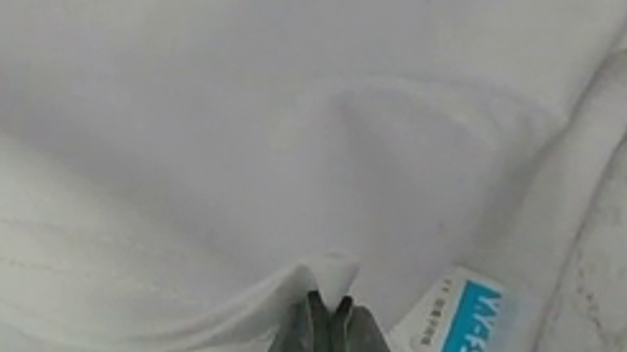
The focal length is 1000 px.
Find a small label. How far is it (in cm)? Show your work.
Position in the image: (460, 317)
Edges: (424, 303), (497, 333)
Apparent size = sqrt((497 - 424)^2 + (333 - 303)^2) = 79 px
Real size ≈ 2.0 cm
Distance = focal length * real size / apparent size = 1000 * 2.0 / 79 = 25.3 cm
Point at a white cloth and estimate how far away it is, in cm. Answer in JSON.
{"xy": [154, 52], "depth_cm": 26.0}
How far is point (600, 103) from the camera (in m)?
0.262
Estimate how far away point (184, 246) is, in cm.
24.2
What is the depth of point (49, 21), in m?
0.260
